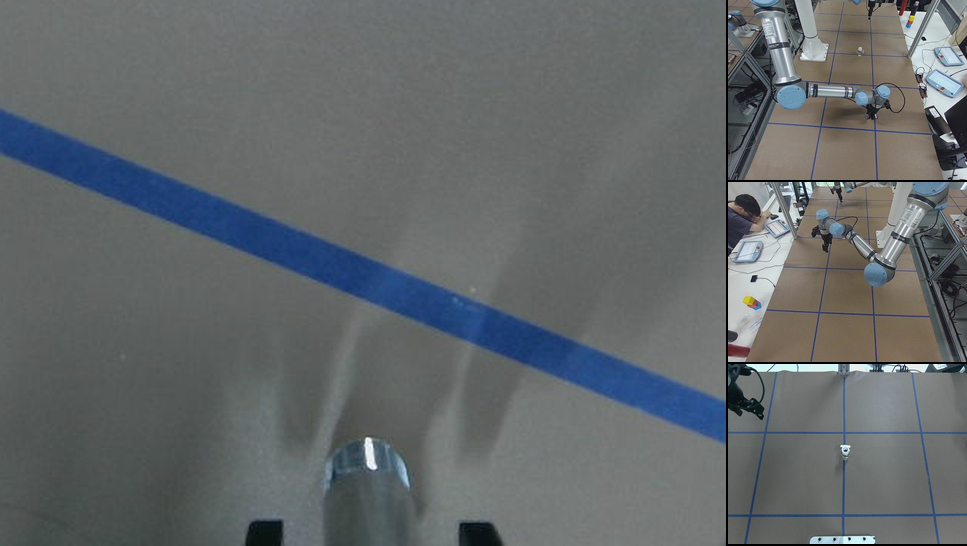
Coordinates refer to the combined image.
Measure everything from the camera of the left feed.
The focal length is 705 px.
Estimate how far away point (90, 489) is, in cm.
17.9
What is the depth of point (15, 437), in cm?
17.7
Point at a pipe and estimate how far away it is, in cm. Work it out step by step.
Pixel: (367, 492)
Opposite edges: (324, 491), (412, 491)
Apparent span = 412 - 324 = 88 px
Real span ≈ 2.0 cm
Distance from the camera = focal length * real span / apparent span = 705 * 2.0 / 88 = 16.0 cm
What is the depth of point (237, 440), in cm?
17.6
